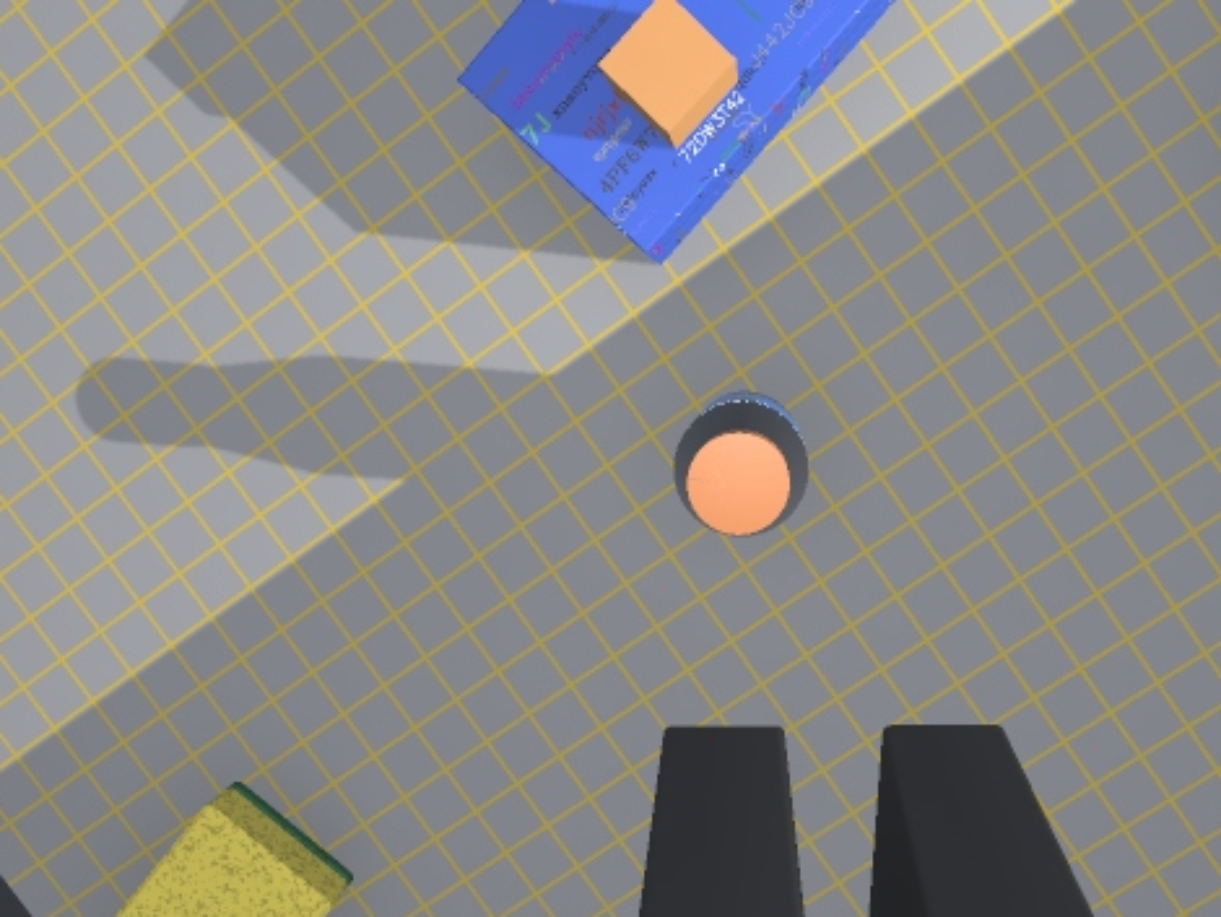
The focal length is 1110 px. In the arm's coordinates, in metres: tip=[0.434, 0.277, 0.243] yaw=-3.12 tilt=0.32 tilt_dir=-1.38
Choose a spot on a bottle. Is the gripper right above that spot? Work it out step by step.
Bottle: at (741, 466)
Where the gripper would land: (781, 480)
Gap right in the picture ≈ -0.012 m
Gap up in the picture ≈ 0.004 m
Picture right, in the arm's axes = (cos(yaw), sin(yaw)) = (cos(-3.12), sin(-3.12)) = (-1.000, -0.022)
Picture up, in the arm's axes = (-sin(yaw), cos(yaw)) = (0.022, -1.000)
Move = gap right × picture right + gap up × picture up = -0.012 × (-1.000, -0.022) + 0.004 × (0.022, -1.000) = (0.012, -0.004) m
Target = tip + move = (0.434, 0.277) + (0.012, -0.004) = (0.446, 0.273) m
Length of the move = √(0.012² + (-0.004)²) = 0.013 m
Lined up (within 0.02 m)? 0.013 < 0.02, so yes
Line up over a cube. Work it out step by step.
Cube: at (671, 71)
Where the gripper would land: (781, 480)
Gap right in the picture ≈ -0.033 m
Gap up in the picture ≈ 0.123 m
Picture right, in the arm's axes = (cos(yaw), sin(yaw)) = (cos(-3.12), sin(-3.12)) = (-1.000, -0.022)
Picture up, in the arm's axes = (-sin(yaw), cos(yaw)) = (0.022, -1.000)
Move = gap right × picture right + gap up × picture up = -0.033 × (-1.000, -0.022) + 0.123 × (0.022, -1.000) = (0.036, -0.122) m
Target = tip + move = (0.434, 0.277) + (0.036, -0.122) = (0.470, 0.155) m
Length of the move = √(0.036² + (-0.122)²) = 0.127 m
Lined up to begin with (within 0.02 m)? 0.127 ≥ 0.02, so no
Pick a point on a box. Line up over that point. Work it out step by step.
Box: at (616, 138)
Where the gripper would land: (781, 480)
Gap right in the picture ≈ -0.055 m
Gap up in the picture ≈ 0.108 m
Picture right, in the arm's axes = (cos(yaw), sin(yaw)) = (cos(-3.12), sin(-3.12)) = (-1.000, -0.022)
Picture up, in the arm's axes = (-sin(yaw), cos(yaw)) = (0.022, -1.000)
Move = gap right × picture right + gap up × picture up = -0.055 × (-1.000, -0.022) + 0.108 × (0.022, -1.000) = (0.057, -0.107) m
Target = tip + move = (0.434, 0.277) + (0.057, -0.107) = (0.491, 0.170) m
Length of the move = √(0.057² + (-0.107)²) = 0.121 m
Lined up to begin with (within 0.02 m)? 0.121 ≥ 0.02, so no
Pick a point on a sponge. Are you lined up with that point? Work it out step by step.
Sponge: at (235, 876)
Where the gripper would land: (781, 480)
Gap right in the picture ≈ -0.217 m
Gap up in the picture ≈ -0.172 m
Picture right, in the arm's axes = (cos(yaw), sin(yaw)) = (cos(-3.12), sin(-3.12)) = (-1.000, -0.022)
Picture up, in the arm's axes = (-sin(yaw), cos(yaw)) = (0.022, -1.000)
Move = gap right × picture right + gap up × picture up = -0.217 × (-1.000, -0.022) + (-0.172) × (0.022, -1.000) = (0.213, 0.177) m
Target = tip + move = (0.434, 0.277) + (0.213, 0.177) = (0.647, 0.454) m
Length of the move = √(0.213² + 0.177²) = 0.277 m
Lined up (within 0.02 m)? 0.277 ≥ 0.02, so no
